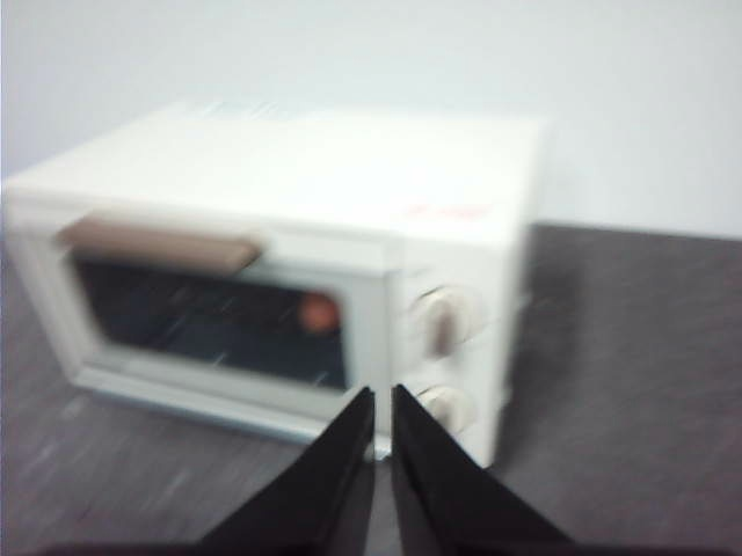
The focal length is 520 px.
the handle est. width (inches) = 0.8
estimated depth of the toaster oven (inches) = 11.6
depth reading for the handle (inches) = 12.5
